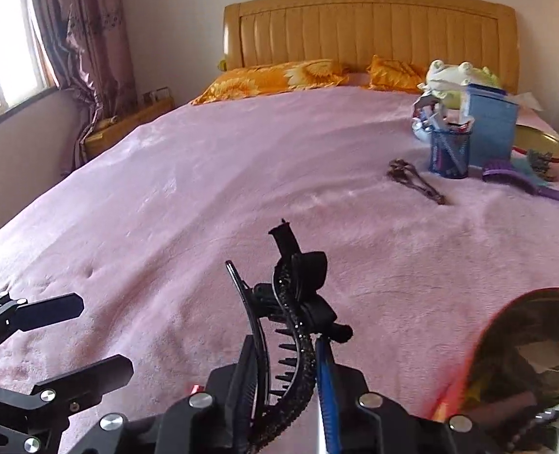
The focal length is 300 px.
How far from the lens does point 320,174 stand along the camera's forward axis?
1.669 ft

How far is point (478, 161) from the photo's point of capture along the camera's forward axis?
51.6 centimetres

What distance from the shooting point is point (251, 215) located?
419 millimetres

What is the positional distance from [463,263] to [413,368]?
0.16 m

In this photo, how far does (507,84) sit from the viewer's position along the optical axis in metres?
1.15

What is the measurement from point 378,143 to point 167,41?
7.019 feet

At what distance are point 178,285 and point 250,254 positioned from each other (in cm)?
9.0

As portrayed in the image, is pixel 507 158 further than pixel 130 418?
Yes

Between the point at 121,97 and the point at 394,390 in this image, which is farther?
the point at 121,97

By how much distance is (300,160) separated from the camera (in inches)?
22.36

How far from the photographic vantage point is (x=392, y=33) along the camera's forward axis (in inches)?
51.79

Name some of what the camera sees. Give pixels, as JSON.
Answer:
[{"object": "black hair clip", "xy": [285, 335]}]

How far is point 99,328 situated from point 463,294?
1.331 feet

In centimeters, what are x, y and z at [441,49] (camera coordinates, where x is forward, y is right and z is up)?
(124.6, 85.4, 101.4)

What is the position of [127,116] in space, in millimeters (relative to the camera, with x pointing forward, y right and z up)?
(1880, -1101, 846)

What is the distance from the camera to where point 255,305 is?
147 mm

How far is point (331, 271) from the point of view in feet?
1.02

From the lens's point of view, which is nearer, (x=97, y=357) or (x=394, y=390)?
(x=394, y=390)
